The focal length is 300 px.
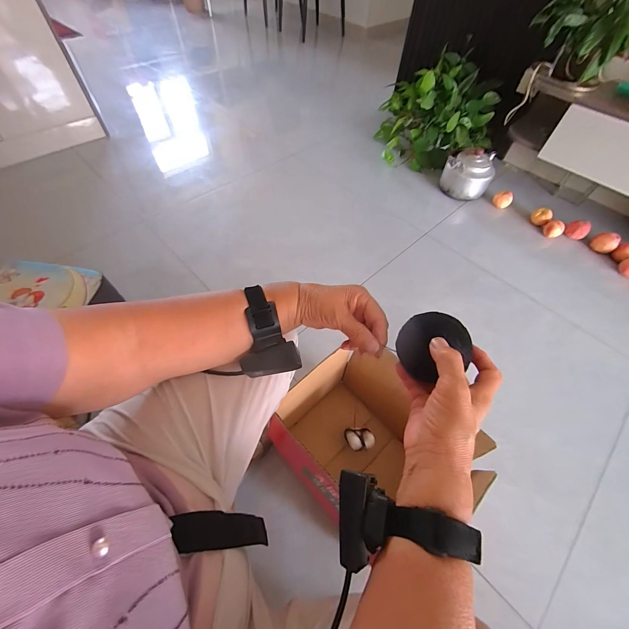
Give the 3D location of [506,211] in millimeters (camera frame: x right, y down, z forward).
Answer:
(835, -446, 1286)

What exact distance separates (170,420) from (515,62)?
178.6 centimetres

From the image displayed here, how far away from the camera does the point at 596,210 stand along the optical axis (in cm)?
132.6

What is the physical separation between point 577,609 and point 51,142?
2.346 meters

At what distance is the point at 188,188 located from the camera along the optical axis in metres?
1.329

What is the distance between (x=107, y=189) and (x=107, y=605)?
1.679m

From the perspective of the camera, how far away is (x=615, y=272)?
109.5cm

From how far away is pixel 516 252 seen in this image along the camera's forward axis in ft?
3.863

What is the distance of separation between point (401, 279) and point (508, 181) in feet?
2.869

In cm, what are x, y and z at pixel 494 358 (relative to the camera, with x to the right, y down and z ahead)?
(55.6, 13.5, 91.2)

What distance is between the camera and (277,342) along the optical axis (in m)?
0.360

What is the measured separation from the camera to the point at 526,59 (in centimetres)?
121.1

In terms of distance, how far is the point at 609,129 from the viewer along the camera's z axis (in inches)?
39.28

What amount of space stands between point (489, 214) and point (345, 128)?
938mm

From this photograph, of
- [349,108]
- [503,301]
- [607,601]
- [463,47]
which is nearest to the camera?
[607,601]

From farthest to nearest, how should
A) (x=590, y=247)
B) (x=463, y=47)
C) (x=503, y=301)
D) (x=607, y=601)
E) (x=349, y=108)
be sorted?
(x=349, y=108)
(x=463, y=47)
(x=590, y=247)
(x=503, y=301)
(x=607, y=601)

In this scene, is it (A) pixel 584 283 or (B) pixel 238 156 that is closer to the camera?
(A) pixel 584 283

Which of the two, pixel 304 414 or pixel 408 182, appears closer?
pixel 304 414

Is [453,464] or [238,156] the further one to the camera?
[238,156]

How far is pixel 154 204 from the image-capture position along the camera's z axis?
1376 millimetres

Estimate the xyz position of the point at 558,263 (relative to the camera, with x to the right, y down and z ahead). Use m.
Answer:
(0.943, -0.199, 1.145)

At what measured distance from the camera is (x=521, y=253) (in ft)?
3.860

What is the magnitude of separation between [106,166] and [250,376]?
5.160 ft
